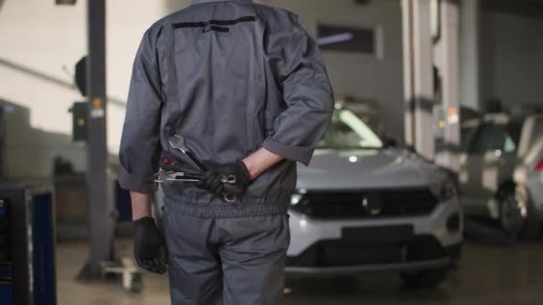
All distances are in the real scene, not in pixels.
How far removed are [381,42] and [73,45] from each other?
23.9ft

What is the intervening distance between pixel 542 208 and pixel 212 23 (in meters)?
6.73

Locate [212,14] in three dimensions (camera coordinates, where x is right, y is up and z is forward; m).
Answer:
(-0.17, 0.39, 2.10)

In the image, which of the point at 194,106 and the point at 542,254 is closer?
the point at 194,106

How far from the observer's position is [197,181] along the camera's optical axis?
200 cm

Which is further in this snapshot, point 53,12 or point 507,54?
point 507,54

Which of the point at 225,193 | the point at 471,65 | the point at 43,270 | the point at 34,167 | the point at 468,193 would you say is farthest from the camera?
the point at 471,65

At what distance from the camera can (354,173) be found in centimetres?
495

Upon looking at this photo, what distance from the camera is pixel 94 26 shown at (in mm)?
6180

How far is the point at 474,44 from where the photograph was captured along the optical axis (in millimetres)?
16422

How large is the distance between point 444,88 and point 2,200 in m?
6.64

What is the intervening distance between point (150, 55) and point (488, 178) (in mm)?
7247

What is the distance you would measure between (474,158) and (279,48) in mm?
7477

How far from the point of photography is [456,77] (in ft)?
29.1

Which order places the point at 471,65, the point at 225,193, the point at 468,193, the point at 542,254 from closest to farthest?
the point at 225,193
the point at 542,254
the point at 468,193
the point at 471,65

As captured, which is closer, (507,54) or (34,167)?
(34,167)

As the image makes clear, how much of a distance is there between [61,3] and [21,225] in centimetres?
354

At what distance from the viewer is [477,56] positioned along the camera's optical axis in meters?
16.5

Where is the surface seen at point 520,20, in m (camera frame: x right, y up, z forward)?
(5.96, 3.16, 17.69)

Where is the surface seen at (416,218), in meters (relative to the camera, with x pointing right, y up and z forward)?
(0.95, -0.43, 4.81)

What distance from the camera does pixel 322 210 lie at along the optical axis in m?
4.73

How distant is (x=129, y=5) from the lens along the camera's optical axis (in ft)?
17.9

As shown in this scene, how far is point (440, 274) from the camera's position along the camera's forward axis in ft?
17.6
